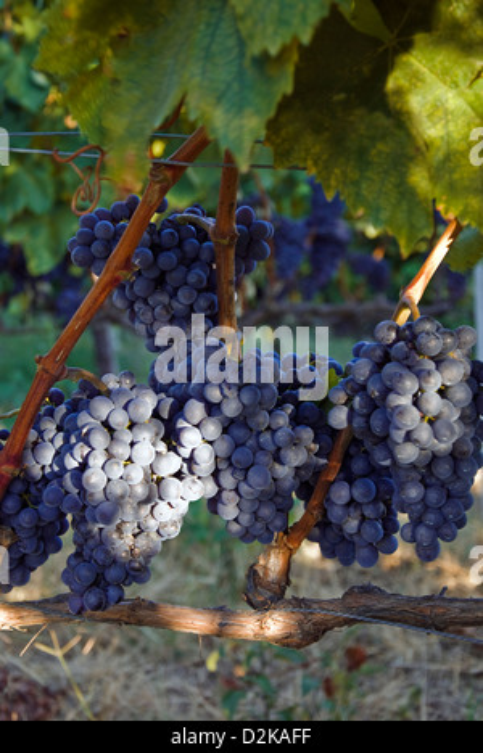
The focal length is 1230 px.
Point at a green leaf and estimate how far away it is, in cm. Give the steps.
Position in the image: (355, 134)
Edges: (313, 41), (409, 250)
Span in the image = sqrt((409 - 313)^2 + (250 - 41)^2) = 230 px
Real span: about 13.4 cm
Depth = focal length * real span / span in the image = 1230 * 13.4 / 230 = 71.7 cm
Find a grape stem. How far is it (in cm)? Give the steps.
Position in the image: (290, 541)
Edges: (255, 605), (454, 219)
Span in the image = sqrt((454 - 255)^2 + (605 - 219)^2) = 434 px
Real span: about 30.5 cm
Depth = focal length * real span / span in the image = 1230 * 30.5 / 434 = 86.4 cm
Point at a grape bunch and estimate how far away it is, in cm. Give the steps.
Position in the image: (119, 491)
Edges: (110, 604), (129, 372)
Span in the image = sqrt((129 - 110)^2 + (604 - 372)^2) = 233 px
Real span: about 14.9 cm
Depth = focal length * real span / span in the image = 1230 * 14.9 / 233 = 78.7 cm
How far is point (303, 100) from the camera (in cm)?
71.3
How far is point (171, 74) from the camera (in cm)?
65.2
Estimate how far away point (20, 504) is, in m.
0.820
